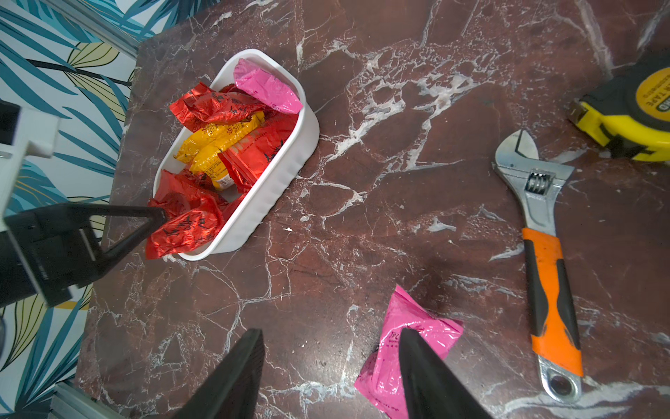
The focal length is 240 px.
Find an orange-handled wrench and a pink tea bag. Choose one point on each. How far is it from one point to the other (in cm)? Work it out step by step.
Orange-handled wrench: at (536, 179), depth ~ 20.3 cm
Pink tea bag: at (254, 80), depth ~ 22.5 cm
Offset across the image ~ 26.6 cm
Depth offset = 22.5 - 20.3 = 2.2 cm
Straight-line distance = sqrt(offset across the image**2 + depth offset**2) = sqrt(26.6**2 + 2.2**2) = 26.7 cm
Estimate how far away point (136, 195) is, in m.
0.472
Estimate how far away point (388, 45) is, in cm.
29.4
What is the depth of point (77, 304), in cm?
51.4
